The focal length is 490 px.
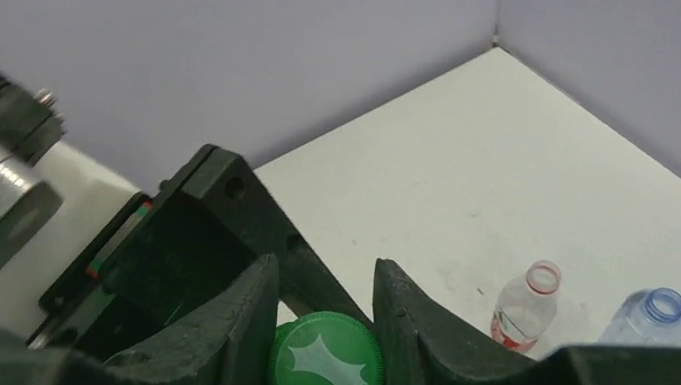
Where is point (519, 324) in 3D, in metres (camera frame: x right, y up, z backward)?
(0.192, -0.142, -0.520)

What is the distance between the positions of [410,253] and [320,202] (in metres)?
0.173

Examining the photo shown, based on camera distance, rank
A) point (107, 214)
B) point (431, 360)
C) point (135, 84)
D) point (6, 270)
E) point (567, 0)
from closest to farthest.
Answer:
1. point (431, 360)
2. point (6, 270)
3. point (107, 214)
4. point (135, 84)
5. point (567, 0)

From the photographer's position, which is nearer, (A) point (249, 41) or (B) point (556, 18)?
(A) point (249, 41)

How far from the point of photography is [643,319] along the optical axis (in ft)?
1.464

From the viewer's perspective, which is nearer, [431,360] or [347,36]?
[431,360]

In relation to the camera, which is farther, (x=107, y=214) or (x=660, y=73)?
(x=660, y=73)

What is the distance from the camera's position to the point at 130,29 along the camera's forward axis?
611 millimetres

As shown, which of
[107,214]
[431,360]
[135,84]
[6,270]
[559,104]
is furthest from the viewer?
[559,104]

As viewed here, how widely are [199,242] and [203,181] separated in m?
0.026

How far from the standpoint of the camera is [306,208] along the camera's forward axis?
78.3 centimetres

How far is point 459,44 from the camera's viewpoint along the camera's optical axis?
3.021ft

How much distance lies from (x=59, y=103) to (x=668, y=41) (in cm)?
79.3

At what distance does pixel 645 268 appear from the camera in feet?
2.099

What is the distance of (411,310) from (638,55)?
74.7 centimetres

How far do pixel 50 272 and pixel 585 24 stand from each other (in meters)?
0.804

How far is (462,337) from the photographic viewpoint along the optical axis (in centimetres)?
8.5

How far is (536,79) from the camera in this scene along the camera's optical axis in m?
0.882

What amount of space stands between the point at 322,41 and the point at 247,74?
12.9cm

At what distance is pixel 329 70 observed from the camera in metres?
0.809

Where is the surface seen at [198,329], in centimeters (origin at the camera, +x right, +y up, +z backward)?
(-2.6, -2.5, -8.8)

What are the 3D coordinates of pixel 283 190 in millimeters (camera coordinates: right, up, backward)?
(-96, 2, -815)

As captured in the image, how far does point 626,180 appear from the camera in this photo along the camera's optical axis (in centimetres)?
72.7
